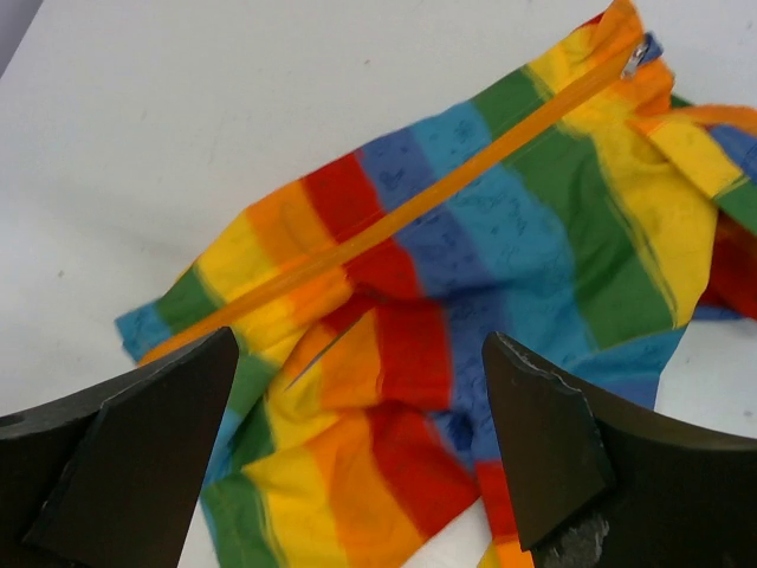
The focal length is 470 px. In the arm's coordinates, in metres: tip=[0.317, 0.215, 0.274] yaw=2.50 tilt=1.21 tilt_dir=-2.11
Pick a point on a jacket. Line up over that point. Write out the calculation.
Jacket: at (473, 272)
Going straight down, the gripper lands at: (440, 397)
Error right in the image: about 0.030 m
Error up in the image: about 0.091 m
Image right, in the arm's axes = (cos(yaw), sin(yaw)) = (cos(2.50), sin(2.50)) = (-0.801, 0.598)
Image up, in the arm's axes = (-sin(yaw), cos(yaw)) = (-0.598, -0.801)
Move = error right * image right + error up * image up = 0.030 * (-0.801, 0.598) + 0.091 * (-0.598, -0.801) = (-0.078, -0.055) m
Goal = tip + move = (0.317, 0.215) + (-0.078, -0.055) = (0.239, 0.160) m
Distance to move = sqrt((-0.078)^2 + (-0.055)^2) = 0.095 m
Already lined up (within 0.02 m)? 0.095 >= 0.02, so no
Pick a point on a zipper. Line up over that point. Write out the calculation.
Zipper: at (450, 191)
Going straight down, the gripper lands at: (440, 397)
Error right in the image: about 0.014 m
Error up in the image: about 0.167 m
Image right, in the arm's axes = (cos(yaw), sin(yaw)) = (cos(2.50), sin(2.50)) = (-0.801, 0.598)
Image up, in the arm's axes = (-sin(yaw), cos(yaw)) = (-0.598, -0.801)
Move = error right * image right + error up * image up = 0.014 * (-0.801, 0.598) + 0.167 * (-0.598, -0.801) = (-0.111, -0.125) m
Goal = tip + move = (0.317, 0.215) + (-0.111, -0.125) = (0.206, 0.090) m
Distance to move = sqrt((-0.111)^2 + (-0.125)^2) = 0.167 m
Already lined up (within 0.02 m)? 0.167 >= 0.02, so no
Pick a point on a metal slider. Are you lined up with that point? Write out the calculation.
Metal slider: at (638, 55)
Going straight down, the gripper lands at: (440, 397)
Error right in the image: about 0.157 m
Error up in the image: about 0.237 m
Image right, in the arm's axes = (cos(yaw), sin(yaw)) = (cos(2.50), sin(2.50)) = (-0.801, 0.598)
Image up, in the arm's axes = (-sin(yaw), cos(yaw)) = (-0.598, -0.801)
Move = error right * image right + error up * image up = 0.157 * (-0.801, 0.598) + 0.237 * (-0.598, -0.801) = (-0.267, -0.096) m
Goal = tip + move = (0.317, 0.215) + (-0.267, -0.096) = (0.050, 0.119) m
Distance to move = sqrt((-0.267)^2 + (-0.096)^2) = 0.284 m
Lined up (within 0.02 m)? 0.284 >= 0.02, so no
